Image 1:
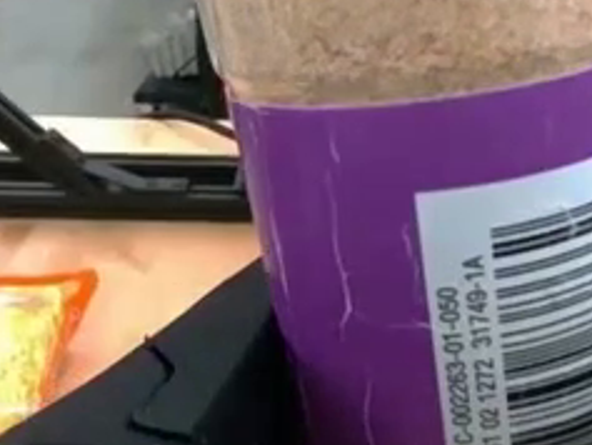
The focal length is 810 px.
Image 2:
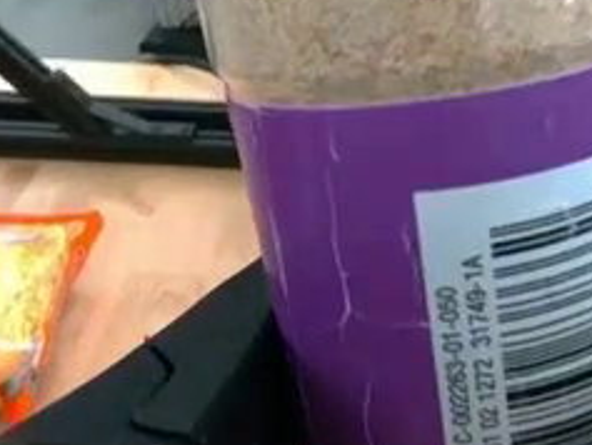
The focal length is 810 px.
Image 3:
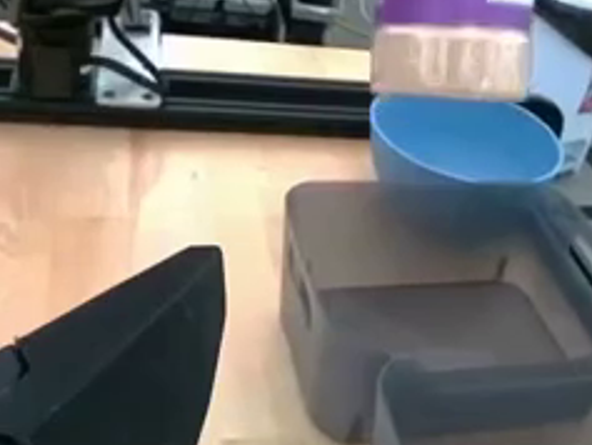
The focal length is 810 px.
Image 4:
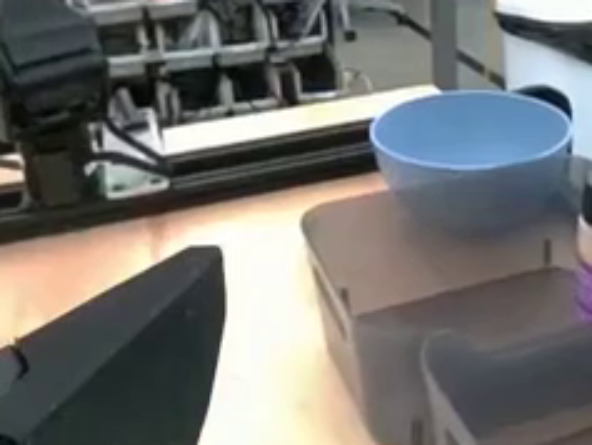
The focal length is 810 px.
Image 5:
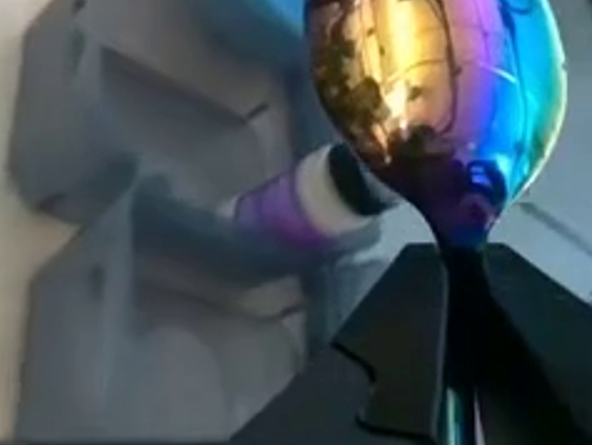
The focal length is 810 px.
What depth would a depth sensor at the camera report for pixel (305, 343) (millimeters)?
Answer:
499 mm
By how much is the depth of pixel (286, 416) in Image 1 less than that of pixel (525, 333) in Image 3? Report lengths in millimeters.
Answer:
442 mm
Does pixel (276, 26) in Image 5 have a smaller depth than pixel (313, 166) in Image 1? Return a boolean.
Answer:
False
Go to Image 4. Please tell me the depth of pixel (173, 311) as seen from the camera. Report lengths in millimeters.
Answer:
89 mm
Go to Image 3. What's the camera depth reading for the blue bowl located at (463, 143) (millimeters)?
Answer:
646 mm
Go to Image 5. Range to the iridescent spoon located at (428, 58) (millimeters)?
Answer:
103 mm
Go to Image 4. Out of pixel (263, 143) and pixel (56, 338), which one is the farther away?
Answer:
Pixel (263, 143)
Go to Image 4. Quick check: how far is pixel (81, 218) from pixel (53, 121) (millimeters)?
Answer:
81 mm
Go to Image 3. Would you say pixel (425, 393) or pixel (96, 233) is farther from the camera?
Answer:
Pixel (96, 233)
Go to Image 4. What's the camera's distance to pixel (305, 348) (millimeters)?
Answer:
499 mm
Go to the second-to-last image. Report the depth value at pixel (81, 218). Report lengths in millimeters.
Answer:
661 mm
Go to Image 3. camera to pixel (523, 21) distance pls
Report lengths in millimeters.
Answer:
213 mm
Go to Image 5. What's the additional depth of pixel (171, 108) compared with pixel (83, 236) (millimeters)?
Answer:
146 mm
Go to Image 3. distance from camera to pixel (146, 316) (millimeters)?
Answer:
85 mm
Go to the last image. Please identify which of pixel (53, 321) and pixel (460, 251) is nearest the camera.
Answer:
Pixel (460, 251)
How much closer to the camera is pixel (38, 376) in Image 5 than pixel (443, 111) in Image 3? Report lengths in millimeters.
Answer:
299 mm
